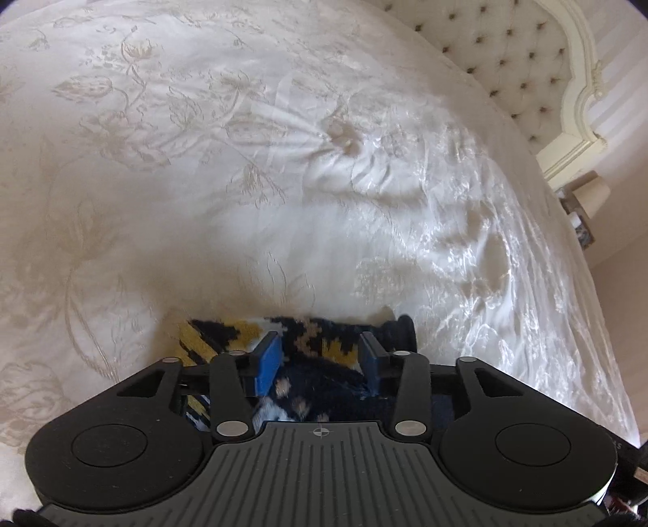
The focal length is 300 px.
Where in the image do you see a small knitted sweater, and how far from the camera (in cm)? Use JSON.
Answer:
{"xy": [316, 345], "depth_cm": 18.2}

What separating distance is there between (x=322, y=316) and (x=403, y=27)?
1.28m

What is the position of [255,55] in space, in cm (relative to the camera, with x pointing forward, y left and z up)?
(32.6, 8.9, 29.1)

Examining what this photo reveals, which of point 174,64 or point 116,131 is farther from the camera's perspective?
point 174,64

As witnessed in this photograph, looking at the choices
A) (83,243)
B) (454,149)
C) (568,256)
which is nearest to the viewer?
(83,243)

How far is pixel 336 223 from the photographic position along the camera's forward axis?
0.803 feet

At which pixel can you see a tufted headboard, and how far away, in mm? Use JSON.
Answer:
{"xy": [506, 53], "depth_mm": 904}

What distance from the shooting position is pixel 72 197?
0.448ft

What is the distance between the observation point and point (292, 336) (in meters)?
0.17

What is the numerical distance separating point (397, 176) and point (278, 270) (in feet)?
0.75

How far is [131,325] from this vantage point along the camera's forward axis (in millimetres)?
134

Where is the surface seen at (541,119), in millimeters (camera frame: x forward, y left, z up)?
(1072, -1111, 763)

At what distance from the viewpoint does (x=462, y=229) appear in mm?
392

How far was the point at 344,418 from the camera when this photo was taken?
0.558 feet

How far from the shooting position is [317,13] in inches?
24.31

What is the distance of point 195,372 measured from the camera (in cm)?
9.1

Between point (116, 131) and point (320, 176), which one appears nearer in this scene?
point (116, 131)

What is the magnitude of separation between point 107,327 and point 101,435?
3.86 inches

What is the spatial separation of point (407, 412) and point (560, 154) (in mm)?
1821

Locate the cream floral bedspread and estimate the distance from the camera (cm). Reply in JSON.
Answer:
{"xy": [283, 161], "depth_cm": 24.9}
